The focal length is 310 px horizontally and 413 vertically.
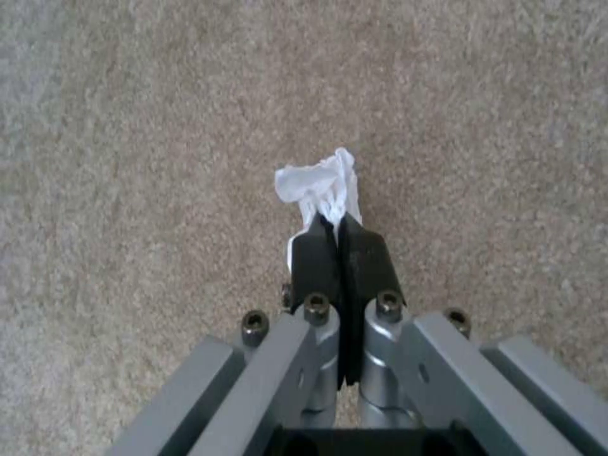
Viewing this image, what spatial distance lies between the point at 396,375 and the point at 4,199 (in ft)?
0.822

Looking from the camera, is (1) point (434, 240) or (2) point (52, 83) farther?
(2) point (52, 83)

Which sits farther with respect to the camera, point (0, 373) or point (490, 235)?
point (0, 373)

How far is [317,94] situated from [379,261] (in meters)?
0.080

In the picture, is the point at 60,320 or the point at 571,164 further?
the point at 60,320

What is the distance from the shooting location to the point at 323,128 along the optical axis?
15.6 centimetres

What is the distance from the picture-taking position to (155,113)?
176 mm

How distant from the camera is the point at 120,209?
0.593ft

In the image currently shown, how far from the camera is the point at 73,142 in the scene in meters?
0.188

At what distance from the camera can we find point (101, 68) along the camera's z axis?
185mm

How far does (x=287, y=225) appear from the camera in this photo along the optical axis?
0.160 m

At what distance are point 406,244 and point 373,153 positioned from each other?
0.036 m

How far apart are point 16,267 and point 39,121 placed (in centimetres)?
7.1

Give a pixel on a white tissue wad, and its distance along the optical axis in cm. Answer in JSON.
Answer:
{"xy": [320, 183], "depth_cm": 13.9}

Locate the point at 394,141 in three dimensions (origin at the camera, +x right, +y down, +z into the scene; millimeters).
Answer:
(43, -31, 149)

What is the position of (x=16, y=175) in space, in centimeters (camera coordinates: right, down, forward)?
(-18.5, -2.5, 19.7)

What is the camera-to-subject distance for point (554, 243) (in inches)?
5.34

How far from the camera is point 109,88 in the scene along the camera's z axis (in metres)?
0.183
